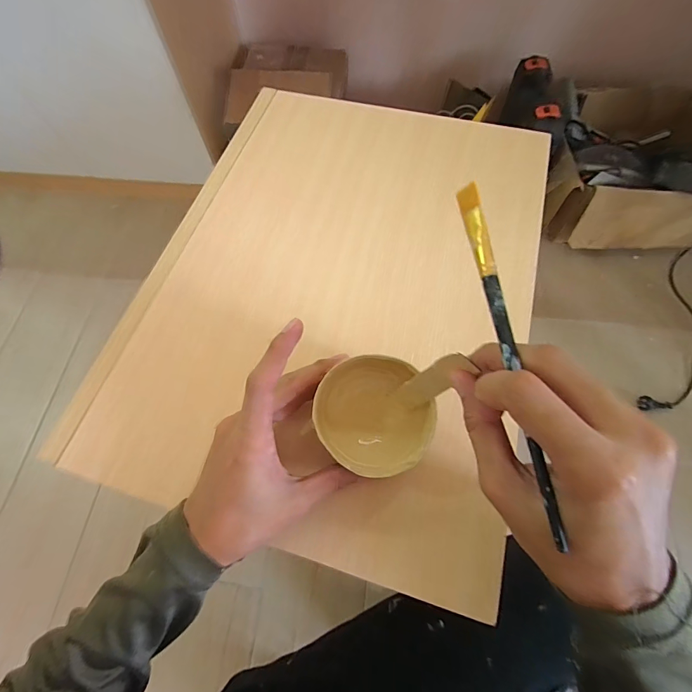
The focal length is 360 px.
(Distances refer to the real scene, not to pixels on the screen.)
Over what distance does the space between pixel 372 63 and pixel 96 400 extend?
128.3cm

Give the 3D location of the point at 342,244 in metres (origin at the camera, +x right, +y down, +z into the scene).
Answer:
(-0.004, -0.106, 0.376)

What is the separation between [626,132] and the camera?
99.6cm

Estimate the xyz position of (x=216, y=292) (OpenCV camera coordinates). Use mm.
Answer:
(-130, -53, 357)

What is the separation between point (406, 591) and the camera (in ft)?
0.840

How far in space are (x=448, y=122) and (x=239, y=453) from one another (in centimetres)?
43.9

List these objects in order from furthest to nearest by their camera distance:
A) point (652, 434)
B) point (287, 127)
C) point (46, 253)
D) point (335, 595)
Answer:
point (46, 253)
point (335, 595)
point (287, 127)
point (652, 434)

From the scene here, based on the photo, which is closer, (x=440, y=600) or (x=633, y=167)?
(x=440, y=600)

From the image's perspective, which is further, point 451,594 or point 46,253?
point 46,253

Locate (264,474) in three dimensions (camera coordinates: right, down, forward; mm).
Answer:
(-52, 80, 227)

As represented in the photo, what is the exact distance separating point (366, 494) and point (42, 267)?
127.5cm

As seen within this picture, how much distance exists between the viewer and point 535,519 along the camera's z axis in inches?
6.63

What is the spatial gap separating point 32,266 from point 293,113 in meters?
1.072

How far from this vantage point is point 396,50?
109.6 centimetres

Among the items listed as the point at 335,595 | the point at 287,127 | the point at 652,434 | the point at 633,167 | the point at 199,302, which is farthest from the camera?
the point at 633,167

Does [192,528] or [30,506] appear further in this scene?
[30,506]

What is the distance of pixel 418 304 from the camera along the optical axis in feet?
1.135

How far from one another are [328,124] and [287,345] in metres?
0.364

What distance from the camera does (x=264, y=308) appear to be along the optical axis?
349mm

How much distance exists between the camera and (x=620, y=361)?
0.894 m

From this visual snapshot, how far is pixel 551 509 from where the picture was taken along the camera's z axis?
0.159 metres

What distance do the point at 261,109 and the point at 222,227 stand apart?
192 mm

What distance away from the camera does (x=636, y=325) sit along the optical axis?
0.914 metres
